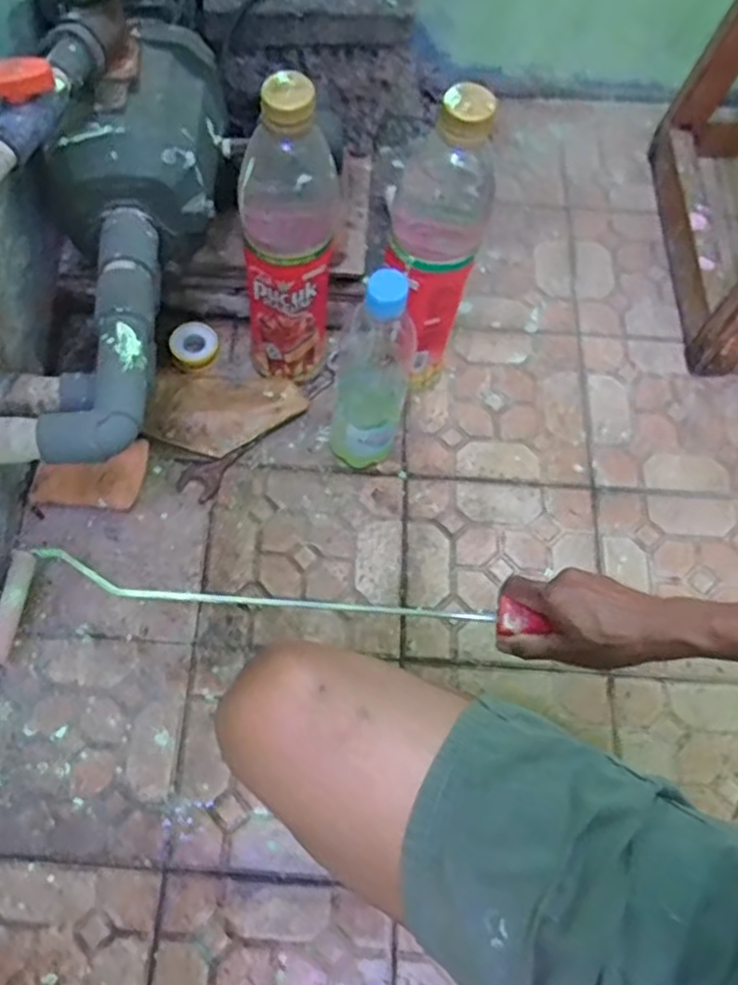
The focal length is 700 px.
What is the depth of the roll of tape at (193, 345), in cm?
79.0
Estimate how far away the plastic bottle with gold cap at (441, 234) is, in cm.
65.2
